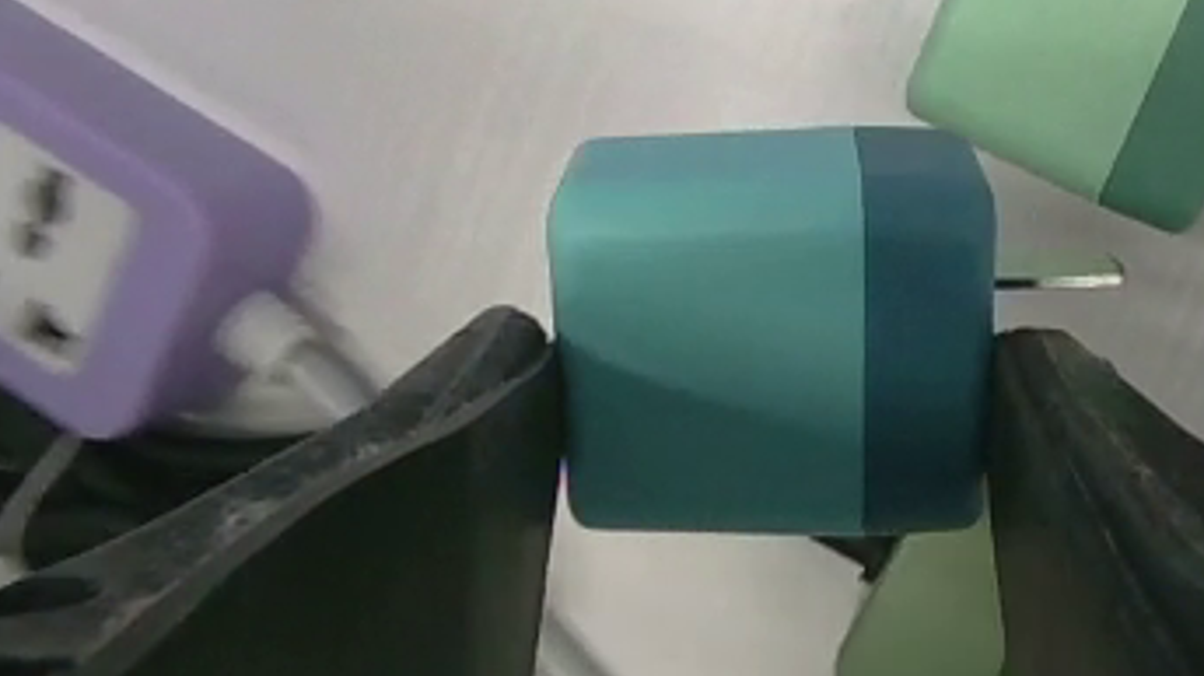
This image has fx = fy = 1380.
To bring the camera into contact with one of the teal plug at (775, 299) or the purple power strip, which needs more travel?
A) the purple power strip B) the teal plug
A)
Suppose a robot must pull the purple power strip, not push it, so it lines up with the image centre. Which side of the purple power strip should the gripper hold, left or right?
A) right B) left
A)
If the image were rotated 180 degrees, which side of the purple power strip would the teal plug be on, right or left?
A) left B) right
A)
